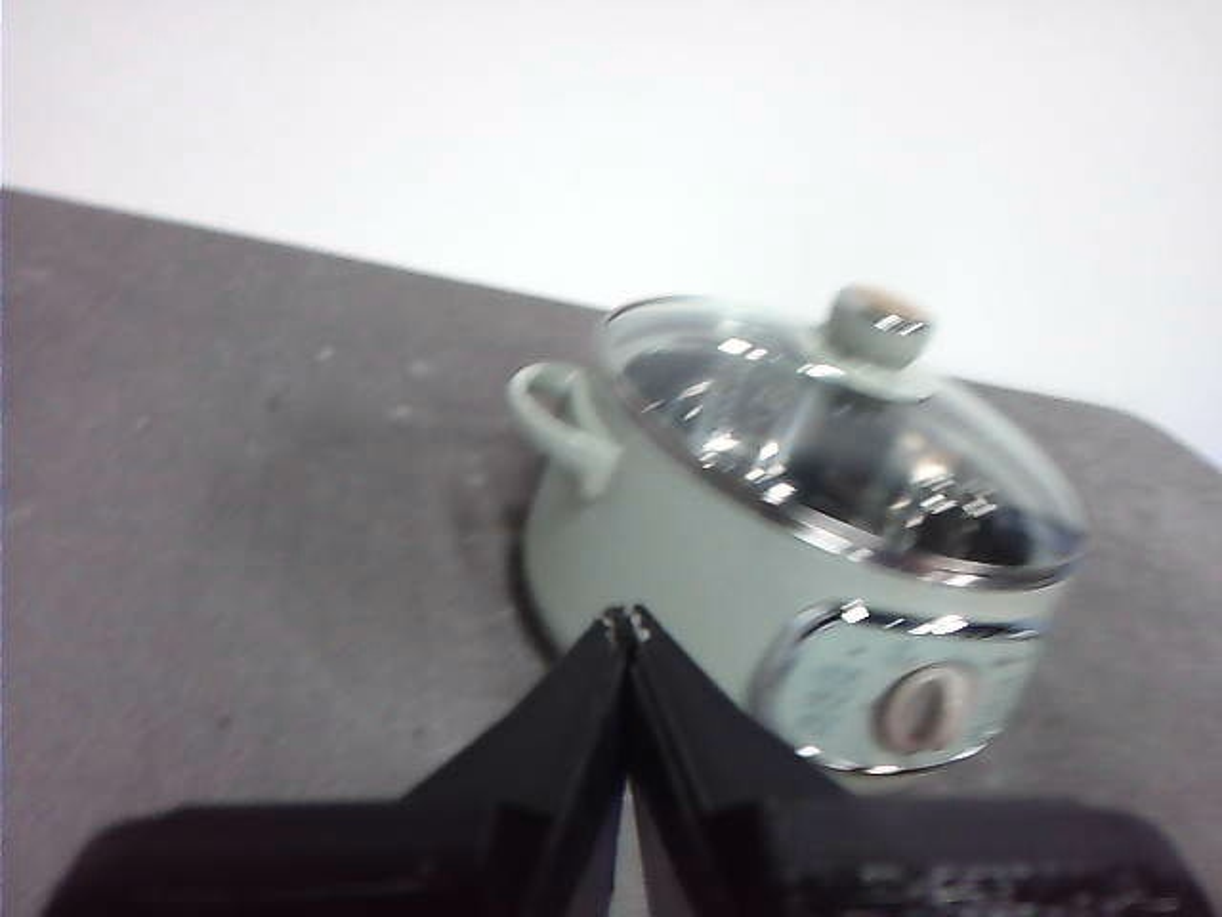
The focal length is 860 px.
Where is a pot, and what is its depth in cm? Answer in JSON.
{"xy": [812, 545], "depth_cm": 31.0}
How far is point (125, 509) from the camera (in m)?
0.414
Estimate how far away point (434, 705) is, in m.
0.371
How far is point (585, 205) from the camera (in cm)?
81.8
